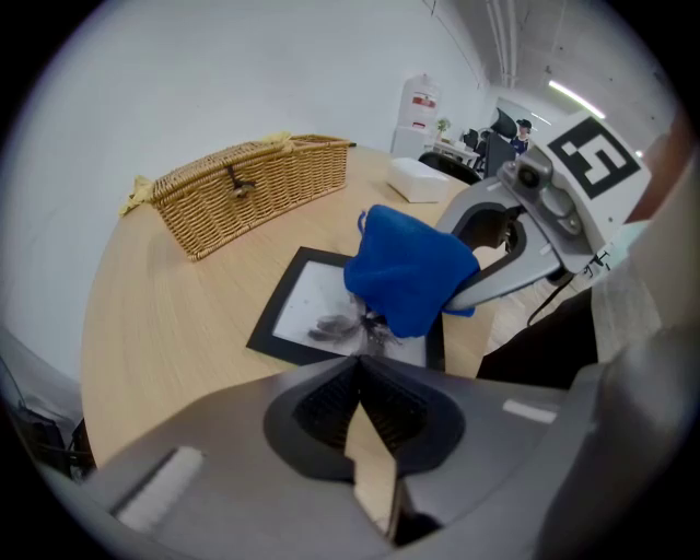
Estimate the camera's range to the spot at pixel [400, 128]. In millimeters, please. Digits only.
1013
the spot at pixel [307, 302] vs the spot at pixel [249, 225], which is further away
spot at pixel [249, 225]
Distance of the spot at pixel [273, 148] from the lens (millimeters)? Digits only.
162
